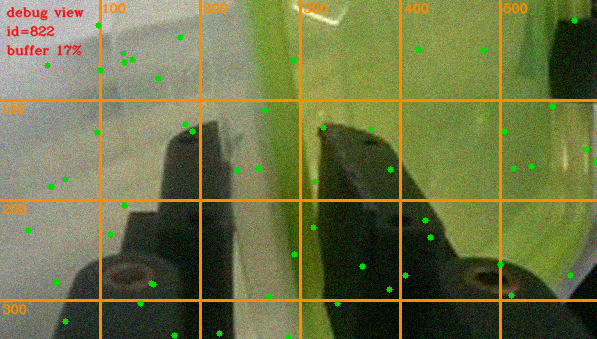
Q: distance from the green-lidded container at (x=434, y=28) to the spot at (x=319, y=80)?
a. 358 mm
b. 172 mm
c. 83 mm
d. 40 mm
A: d.
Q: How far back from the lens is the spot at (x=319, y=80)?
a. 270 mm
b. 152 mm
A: b.
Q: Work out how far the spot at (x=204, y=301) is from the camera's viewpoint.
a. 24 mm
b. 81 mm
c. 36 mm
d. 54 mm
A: b.
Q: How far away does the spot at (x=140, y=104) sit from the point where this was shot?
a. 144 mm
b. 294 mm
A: a.
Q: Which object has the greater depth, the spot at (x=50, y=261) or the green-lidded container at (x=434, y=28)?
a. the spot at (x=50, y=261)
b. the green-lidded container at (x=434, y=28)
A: b.
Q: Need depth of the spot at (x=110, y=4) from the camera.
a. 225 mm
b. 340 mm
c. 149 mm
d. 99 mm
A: c.
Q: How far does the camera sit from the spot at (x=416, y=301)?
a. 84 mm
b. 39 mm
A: a.
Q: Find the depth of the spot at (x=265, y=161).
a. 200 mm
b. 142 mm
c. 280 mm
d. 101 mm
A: d.
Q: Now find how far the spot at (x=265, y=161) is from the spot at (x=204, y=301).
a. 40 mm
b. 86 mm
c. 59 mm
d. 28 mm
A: d.
